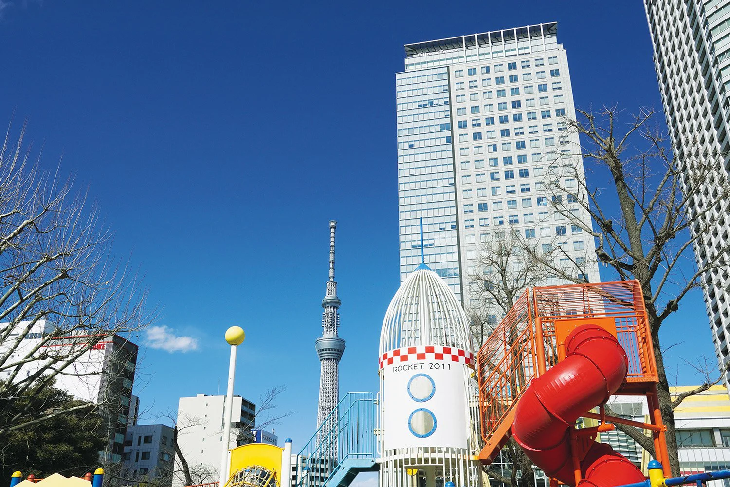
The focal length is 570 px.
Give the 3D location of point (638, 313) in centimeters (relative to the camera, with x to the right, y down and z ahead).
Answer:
(573, 146, 1190)

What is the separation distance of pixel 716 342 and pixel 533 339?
67.4 metres

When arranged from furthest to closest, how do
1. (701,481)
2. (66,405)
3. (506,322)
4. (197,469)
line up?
(197,469)
(66,405)
(506,322)
(701,481)

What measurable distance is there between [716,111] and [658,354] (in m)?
62.9

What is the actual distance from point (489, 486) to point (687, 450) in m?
32.9

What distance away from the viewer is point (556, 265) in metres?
72.4

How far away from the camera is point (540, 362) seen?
11.4 metres

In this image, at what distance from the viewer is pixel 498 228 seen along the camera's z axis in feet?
249

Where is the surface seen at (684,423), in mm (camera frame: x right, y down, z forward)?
(25288, 14250, 44875)

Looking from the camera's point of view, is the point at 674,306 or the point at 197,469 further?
the point at 197,469

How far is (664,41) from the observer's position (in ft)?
250

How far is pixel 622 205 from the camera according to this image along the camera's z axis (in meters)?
13.9

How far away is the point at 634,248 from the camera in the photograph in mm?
13312

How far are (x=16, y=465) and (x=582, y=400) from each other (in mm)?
30848

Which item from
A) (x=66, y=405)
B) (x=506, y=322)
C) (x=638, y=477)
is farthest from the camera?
(x=66, y=405)

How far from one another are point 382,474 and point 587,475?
5578 millimetres

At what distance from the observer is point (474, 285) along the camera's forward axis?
240ft

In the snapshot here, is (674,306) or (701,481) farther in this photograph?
(674,306)

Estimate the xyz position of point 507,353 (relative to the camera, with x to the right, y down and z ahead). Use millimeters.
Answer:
(3496, 2707, 13945)

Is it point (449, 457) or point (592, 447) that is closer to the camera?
point (592, 447)

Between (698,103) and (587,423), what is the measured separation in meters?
60.8

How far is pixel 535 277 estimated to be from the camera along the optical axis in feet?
66.5

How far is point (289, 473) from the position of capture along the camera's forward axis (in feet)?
41.8
